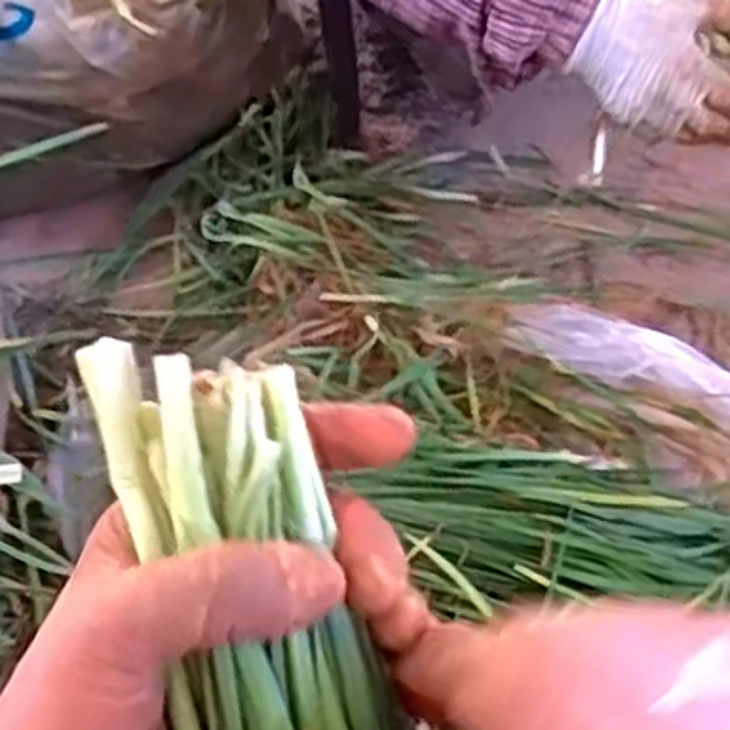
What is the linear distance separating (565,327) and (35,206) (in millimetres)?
596

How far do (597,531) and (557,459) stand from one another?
106mm

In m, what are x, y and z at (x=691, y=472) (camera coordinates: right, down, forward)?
(0.297, 0.098, 0.995)

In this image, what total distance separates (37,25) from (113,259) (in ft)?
0.883

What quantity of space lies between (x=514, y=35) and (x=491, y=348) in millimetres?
287

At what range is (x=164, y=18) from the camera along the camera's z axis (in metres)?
1.144

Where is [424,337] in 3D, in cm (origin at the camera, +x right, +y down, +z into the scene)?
(5.7, -2.4, 105.4)

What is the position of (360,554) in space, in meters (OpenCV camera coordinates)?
(-0.001, 0.050, 0.289)

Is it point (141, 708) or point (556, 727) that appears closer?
point (556, 727)

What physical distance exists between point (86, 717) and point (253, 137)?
1.036 metres

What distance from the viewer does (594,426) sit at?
42.10 inches

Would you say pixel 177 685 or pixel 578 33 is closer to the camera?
pixel 177 685

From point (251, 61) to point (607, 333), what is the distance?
506 millimetres

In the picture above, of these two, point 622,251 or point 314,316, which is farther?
point 622,251

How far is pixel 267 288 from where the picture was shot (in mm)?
1113

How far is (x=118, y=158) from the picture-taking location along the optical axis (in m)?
1.198

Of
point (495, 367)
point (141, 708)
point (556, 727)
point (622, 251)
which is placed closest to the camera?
point (556, 727)

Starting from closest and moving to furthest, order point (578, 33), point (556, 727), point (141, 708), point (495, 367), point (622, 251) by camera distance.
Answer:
point (556, 727), point (141, 708), point (578, 33), point (495, 367), point (622, 251)

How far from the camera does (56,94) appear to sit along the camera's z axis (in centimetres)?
107.3

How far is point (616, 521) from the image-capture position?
876mm

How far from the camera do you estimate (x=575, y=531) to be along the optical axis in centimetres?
86.4

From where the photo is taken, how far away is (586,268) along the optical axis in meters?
1.160

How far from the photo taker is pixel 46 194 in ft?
4.051
